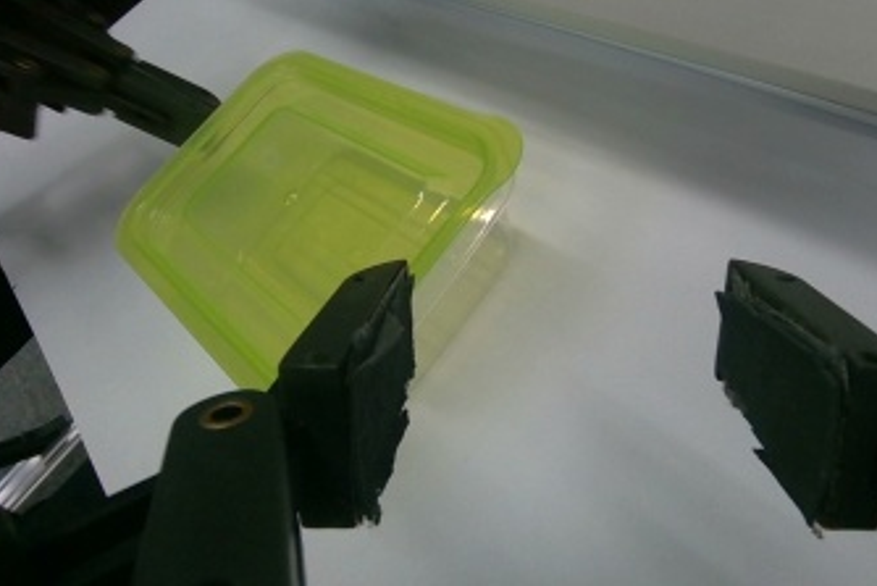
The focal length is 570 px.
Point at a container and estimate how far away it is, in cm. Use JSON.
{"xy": [340, 174], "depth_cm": 24.2}
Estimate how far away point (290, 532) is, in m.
0.05
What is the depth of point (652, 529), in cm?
16.0
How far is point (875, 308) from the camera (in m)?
0.17
